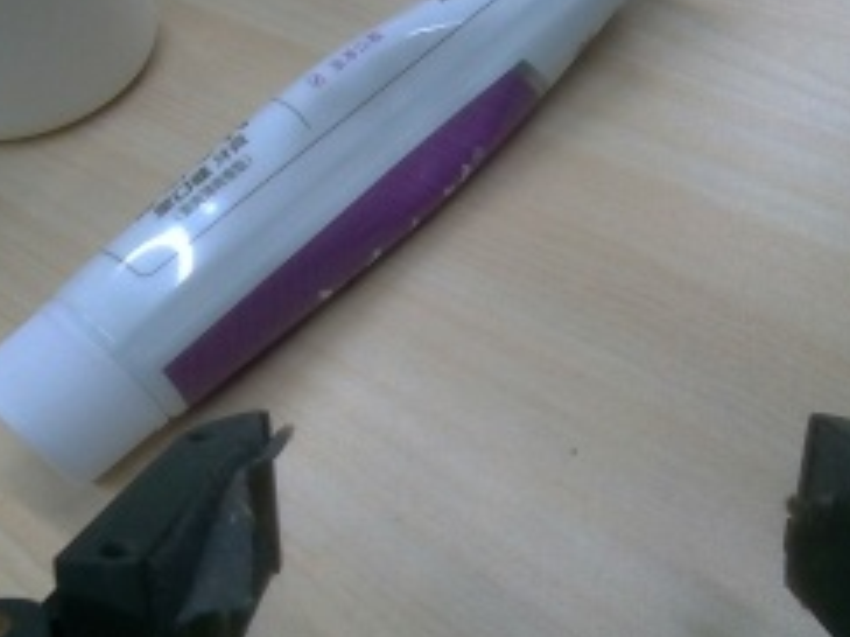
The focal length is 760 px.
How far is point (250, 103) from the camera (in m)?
0.197
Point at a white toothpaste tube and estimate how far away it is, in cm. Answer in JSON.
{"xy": [344, 162], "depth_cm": 14.9}
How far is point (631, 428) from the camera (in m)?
0.144
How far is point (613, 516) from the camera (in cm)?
13.5
